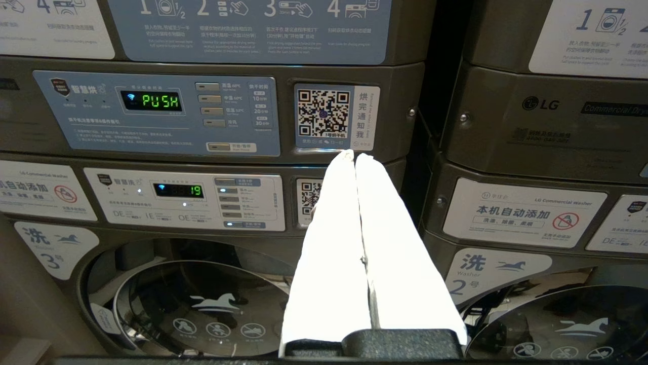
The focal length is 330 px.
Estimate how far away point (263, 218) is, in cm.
49.9
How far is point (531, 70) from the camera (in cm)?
35.3
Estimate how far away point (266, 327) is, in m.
0.706
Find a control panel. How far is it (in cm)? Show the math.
Position in the image: (157, 115)
Opposite edges: (52, 110), (277, 117)
Apparent size = √((277 − 52)² + (117 − 110)²) = 225 px
Actual size ≈ 28.0 cm
Depth = focal length × actual size / apparent size = 330 × 28.0 / 225 = 41.1 cm
